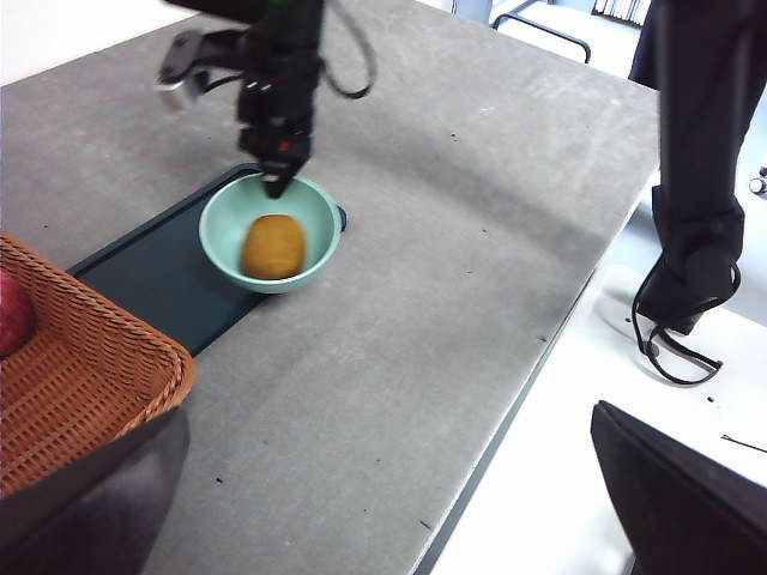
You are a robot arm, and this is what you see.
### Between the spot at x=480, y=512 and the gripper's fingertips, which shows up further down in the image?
The spot at x=480, y=512.

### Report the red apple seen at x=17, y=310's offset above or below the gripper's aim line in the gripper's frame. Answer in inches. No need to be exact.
4 inches down.

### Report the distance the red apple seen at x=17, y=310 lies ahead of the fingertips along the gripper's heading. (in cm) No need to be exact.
29 centimetres.

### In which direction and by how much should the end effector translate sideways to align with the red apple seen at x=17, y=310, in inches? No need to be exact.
12 inches left.

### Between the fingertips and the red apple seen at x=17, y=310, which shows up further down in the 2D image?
The fingertips.

